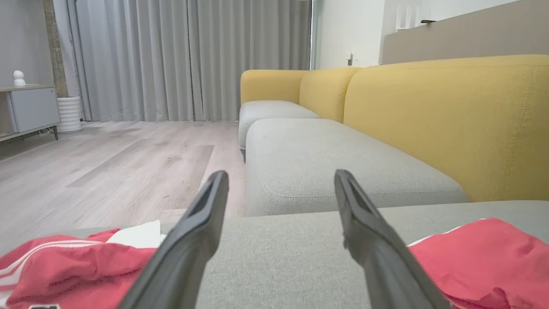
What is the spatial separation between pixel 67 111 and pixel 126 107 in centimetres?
79.6

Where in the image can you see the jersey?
(52, 278)

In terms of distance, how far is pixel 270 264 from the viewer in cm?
32.5

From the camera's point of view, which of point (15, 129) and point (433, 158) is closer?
point (433, 158)

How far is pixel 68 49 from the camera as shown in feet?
10.402

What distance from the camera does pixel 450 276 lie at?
0.249m

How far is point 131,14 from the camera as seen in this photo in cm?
322.2

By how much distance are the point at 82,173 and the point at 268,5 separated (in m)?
2.873

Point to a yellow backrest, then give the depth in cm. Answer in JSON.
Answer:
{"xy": [478, 123], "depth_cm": 71.8}

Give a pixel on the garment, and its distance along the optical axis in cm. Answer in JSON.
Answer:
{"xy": [506, 272], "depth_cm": 23.9}

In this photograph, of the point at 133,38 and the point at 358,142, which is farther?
the point at 133,38

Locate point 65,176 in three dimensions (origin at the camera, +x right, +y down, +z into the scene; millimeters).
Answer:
(-1274, 133, 1634)

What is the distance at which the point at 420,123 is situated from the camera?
0.966 m

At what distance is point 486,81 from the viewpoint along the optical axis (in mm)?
712

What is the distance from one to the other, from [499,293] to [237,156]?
1.931 metres

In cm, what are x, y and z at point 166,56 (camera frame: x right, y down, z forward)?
(-134.6, -121.9, 338.7)

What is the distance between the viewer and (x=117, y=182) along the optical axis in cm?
154.9

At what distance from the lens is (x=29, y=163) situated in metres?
1.835

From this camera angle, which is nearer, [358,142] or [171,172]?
[358,142]

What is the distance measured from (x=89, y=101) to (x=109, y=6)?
115.2cm
